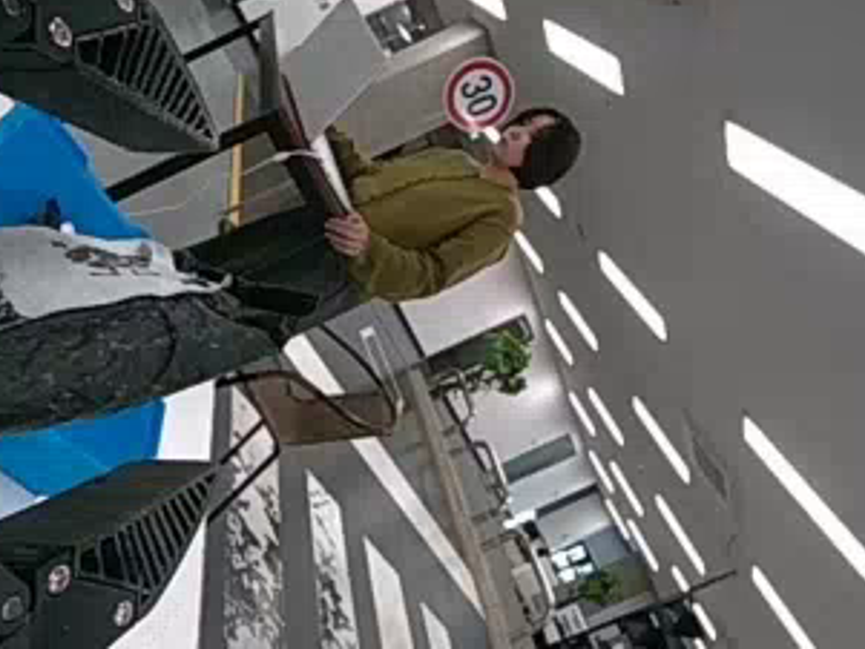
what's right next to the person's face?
A round sign with a red border and the number 30 is next to the face.
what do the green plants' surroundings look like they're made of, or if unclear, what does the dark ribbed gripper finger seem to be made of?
The ribbed gripper finger looks like black plastic or rubber.
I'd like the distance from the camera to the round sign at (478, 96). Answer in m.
roughly 3.87 m
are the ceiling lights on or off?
switched on
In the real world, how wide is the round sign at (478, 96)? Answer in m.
roughly 0.45 m
